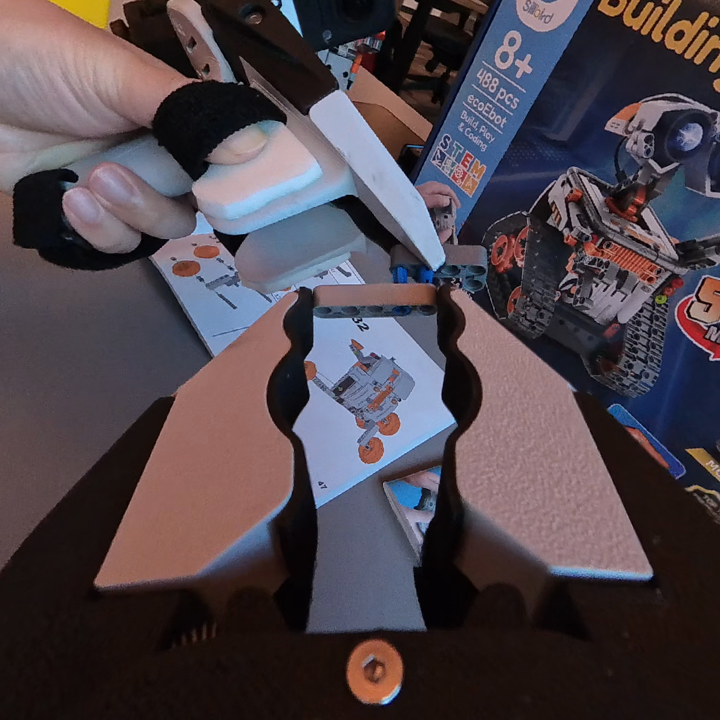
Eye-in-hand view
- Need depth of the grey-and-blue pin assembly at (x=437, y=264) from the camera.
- ~14.8cm
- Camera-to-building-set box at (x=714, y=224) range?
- ~23.4cm
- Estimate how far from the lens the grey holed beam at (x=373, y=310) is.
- ~15.3cm
